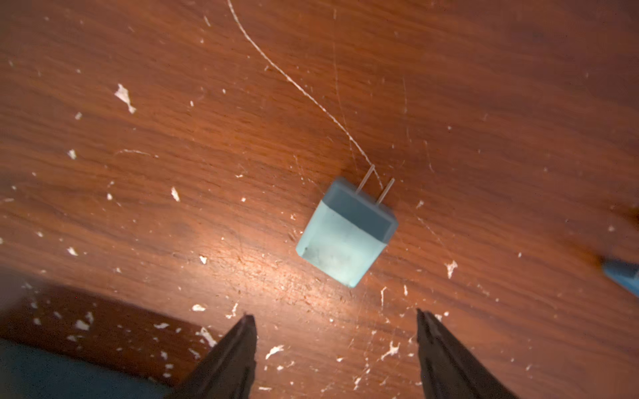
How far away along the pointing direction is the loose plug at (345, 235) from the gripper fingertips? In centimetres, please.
3.6 cm in the pointing direction.
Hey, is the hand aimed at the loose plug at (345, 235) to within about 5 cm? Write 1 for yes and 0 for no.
1
